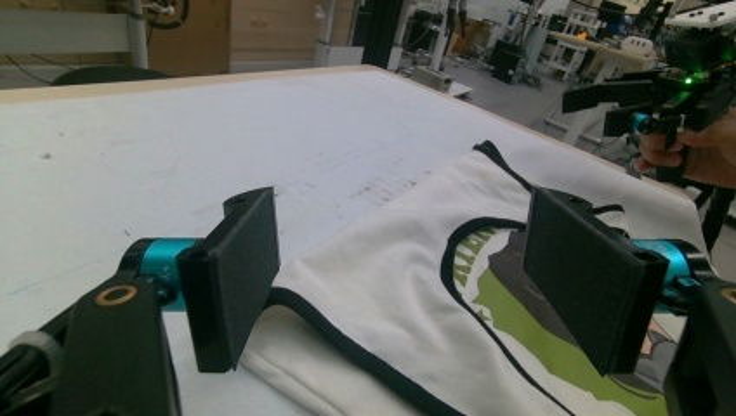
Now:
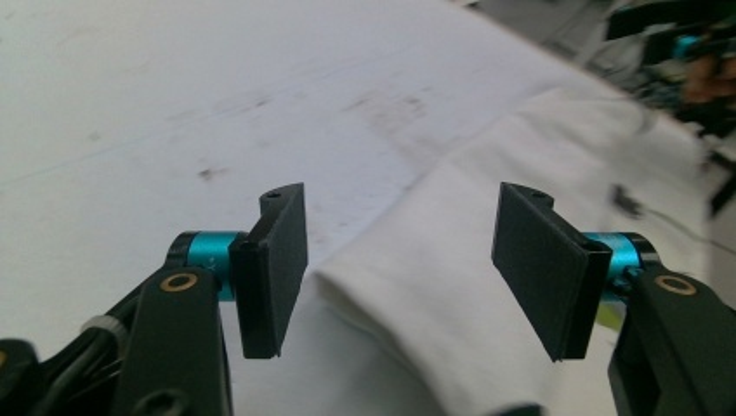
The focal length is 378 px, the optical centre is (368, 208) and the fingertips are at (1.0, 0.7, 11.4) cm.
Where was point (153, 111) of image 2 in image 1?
[179, 207]
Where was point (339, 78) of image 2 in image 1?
[345, 168]
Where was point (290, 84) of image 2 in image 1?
[302, 176]
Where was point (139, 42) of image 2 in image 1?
[169, 148]
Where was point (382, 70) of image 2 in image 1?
[385, 158]
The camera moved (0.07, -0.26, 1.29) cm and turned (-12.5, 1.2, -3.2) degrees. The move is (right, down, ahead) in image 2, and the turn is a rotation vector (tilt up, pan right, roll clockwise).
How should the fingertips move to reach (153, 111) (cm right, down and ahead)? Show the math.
Same point in image 1: (179, 207)
Lens distortion: small
With the camera's turn undone = (179, 207) rotated by (12.5, -1.2, 3.2) degrees = (166, 111)
Shift in x = 166 - 153 = 13 px
Pixels from centre = 166 - 368 = -202 px
Depth = (focal length * move right - pixels from centre * move ahead) / shift = (378 * 0.07 - (-202) * 1.29) / 13 = (26.46 - (-260.58)) / 13 = 287.04 / 13 = 22.1 cm
Right of the camera = (x - centre x) * depth / focal length = (153 - 368) * 22.1 / 378 = -12.6 cm
Down from the camera = (y - centre y) * depth / focal length = (111 - 208) * 22.1 / 378 = -5.7 cm
From the fingertips = (right, down, depth) - fingertips = (-12.6, -5.7, 22.1) - (1.0, 0.7, 11.4) = (-13.6, -6.4, 10.7) cm
Between the fingers? no
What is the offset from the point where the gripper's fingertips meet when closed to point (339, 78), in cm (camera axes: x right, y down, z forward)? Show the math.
Same point in image 1: (345, 168)
Lens distortion: small
With the camera's turn undone = (345, 168) rotated by (12.5, -1.2, 3.2) degrees = (340, 80)
Shift in y = 80 - 78 = 2 px, too small to triangulate
Depth: about 30.4 cm
Right of the camera = (x - centre x) * depth / focal length = (339 - 368) * 30.4 / 378 = -2.3 cm
Down from the camera = (y - centre y) * depth / focal length = (78 - 208) * 30.4 / 378 = -10.5 cm
From the fingertips = (right, down, depth) - fingertips = (-2.3, -10.5, 30.4) - (1.0, 0.7, 11.4) = (-3.3, -11.2, 19.0) cm
Between the fingers? no
